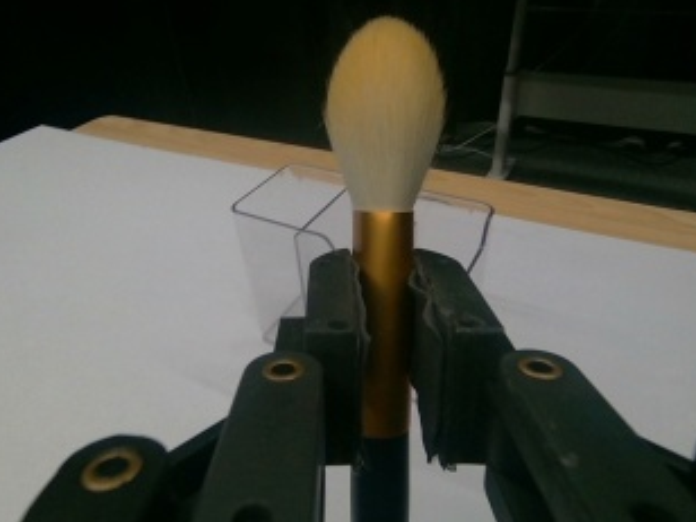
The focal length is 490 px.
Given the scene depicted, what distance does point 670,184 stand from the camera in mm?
1794

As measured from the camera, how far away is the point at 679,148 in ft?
6.36

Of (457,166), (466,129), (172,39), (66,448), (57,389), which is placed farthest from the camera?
(466,129)

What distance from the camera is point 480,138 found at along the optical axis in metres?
2.11

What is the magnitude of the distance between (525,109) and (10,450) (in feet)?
5.76

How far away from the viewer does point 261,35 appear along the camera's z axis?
1.53 metres

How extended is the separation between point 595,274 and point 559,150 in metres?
1.86

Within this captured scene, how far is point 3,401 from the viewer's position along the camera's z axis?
0.30m

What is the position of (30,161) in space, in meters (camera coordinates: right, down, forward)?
(-0.376, -0.118, 0.570)

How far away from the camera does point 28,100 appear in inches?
51.19

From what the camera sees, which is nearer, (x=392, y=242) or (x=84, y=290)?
(x=392, y=242)

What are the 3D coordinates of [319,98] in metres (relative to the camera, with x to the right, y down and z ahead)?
(-0.096, -0.555, 1.671)

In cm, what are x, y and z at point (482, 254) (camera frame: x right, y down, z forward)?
(6.9, -0.4, 25.5)

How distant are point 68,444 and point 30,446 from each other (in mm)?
22

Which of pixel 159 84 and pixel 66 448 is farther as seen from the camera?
pixel 159 84

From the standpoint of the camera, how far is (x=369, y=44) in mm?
88

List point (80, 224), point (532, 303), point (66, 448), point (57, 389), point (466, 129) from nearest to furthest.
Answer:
point (66, 448) < point (57, 389) < point (532, 303) < point (80, 224) < point (466, 129)

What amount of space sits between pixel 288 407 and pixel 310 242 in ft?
0.61

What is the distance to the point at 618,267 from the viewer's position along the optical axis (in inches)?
14.61

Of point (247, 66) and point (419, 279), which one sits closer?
point (419, 279)

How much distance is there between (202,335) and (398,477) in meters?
0.26

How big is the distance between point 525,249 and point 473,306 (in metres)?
0.34

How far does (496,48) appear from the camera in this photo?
1.92 m
